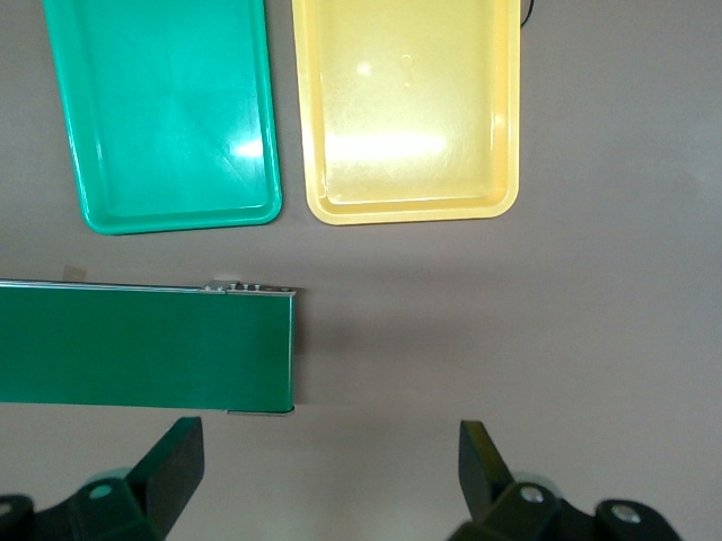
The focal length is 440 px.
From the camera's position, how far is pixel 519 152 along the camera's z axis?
0.561 meters

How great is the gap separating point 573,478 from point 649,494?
120mm

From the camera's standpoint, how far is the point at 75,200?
1.850 feet

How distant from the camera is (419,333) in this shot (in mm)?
602

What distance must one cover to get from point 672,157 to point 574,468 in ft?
1.500

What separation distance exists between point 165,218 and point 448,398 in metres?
0.454

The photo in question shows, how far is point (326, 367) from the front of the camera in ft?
1.998

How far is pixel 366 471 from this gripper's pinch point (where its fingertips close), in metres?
0.528

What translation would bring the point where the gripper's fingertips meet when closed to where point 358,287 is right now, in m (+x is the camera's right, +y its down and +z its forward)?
(0.003, -0.039, 0.425)

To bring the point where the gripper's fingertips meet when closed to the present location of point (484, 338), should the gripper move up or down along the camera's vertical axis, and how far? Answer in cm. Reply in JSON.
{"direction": "down", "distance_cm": 3.2}

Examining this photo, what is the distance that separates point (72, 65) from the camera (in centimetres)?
52.5

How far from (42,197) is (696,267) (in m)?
0.878

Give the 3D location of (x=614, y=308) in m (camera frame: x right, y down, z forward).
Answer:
(0.346, 0.050, 0.599)

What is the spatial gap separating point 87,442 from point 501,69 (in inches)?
29.81

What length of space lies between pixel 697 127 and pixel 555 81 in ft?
0.646

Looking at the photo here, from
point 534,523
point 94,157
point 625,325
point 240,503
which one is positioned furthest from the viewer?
point 240,503

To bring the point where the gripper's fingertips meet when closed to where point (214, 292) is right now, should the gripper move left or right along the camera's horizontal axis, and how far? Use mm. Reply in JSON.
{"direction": "left", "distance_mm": 167}

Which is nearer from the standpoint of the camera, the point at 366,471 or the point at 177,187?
the point at 177,187

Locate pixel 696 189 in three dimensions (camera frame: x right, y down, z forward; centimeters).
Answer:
(44.0, -10.9, 57.2)

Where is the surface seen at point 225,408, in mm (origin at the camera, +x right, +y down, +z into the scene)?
(-173, 170, 543)

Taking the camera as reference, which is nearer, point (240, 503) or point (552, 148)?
point (552, 148)

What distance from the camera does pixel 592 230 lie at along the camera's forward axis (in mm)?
580

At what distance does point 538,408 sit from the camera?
2.047 ft

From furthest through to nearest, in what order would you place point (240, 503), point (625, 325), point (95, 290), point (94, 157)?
point (240, 503) > point (625, 325) > point (94, 157) > point (95, 290)

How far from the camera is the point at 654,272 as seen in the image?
0.591 m

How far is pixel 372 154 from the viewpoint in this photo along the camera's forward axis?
55.9 cm

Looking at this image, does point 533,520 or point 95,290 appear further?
point 95,290
